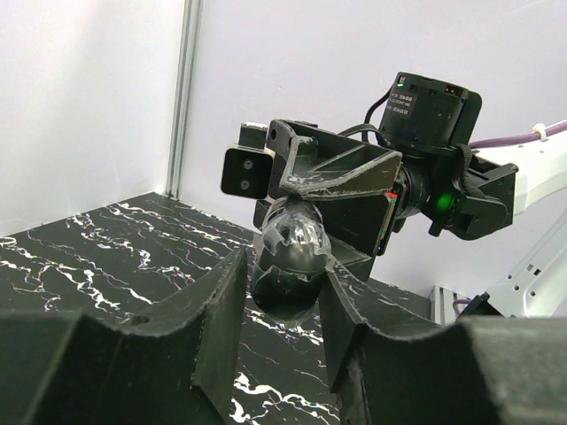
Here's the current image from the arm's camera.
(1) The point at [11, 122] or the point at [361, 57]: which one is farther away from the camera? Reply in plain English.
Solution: It's the point at [361, 57].
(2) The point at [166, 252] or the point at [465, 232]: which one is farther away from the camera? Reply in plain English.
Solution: It's the point at [166, 252].
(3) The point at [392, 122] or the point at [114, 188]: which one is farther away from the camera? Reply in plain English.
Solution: It's the point at [114, 188].
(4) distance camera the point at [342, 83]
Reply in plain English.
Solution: It's roughly 73.6 cm from the lens.
